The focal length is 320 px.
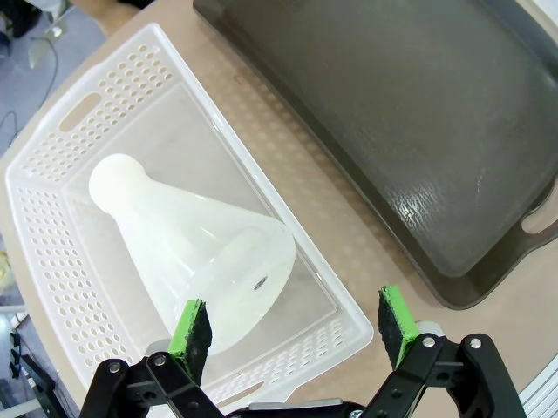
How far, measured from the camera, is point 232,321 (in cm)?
18.9

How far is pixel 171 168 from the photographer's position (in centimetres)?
27.6

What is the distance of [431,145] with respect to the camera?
0.795ft

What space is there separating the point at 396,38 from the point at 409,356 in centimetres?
28.3

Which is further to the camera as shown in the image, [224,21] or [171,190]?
[224,21]

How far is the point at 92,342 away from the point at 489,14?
51.5 centimetres

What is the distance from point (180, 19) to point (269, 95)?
157 mm

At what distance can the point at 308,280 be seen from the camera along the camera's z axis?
246 millimetres

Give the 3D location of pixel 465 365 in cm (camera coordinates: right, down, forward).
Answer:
(6.3, 5.1, 8.5)

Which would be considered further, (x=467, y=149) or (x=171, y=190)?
(x=467, y=149)

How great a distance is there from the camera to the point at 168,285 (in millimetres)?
183

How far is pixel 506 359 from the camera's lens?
21.0 centimetres

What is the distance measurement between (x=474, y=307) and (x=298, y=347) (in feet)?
0.499

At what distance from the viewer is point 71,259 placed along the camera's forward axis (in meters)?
0.258

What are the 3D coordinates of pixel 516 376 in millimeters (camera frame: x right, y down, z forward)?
(222, 153, 205)

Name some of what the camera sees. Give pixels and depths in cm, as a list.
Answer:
- flask (192, 249): 17.9 cm

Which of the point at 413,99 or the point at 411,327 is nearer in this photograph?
the point at 411,327

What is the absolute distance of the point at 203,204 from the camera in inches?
7.67
